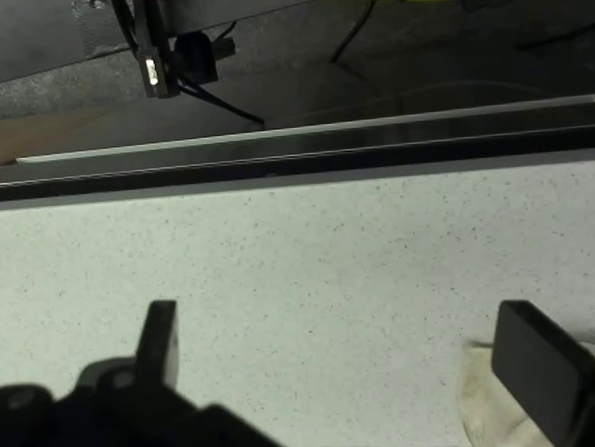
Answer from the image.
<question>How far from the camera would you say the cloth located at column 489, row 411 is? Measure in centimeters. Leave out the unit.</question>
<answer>43.1</answer>
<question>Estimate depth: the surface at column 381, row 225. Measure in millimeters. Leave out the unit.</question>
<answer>404</answer>
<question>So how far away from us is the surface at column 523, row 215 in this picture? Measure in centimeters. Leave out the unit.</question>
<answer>39.0</answer>
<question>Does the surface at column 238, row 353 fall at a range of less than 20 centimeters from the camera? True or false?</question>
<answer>false</answer>
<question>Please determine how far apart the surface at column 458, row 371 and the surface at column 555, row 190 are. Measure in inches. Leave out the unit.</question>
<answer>5.6</answer>
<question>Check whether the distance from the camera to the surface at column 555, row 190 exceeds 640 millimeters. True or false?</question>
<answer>false</answer>
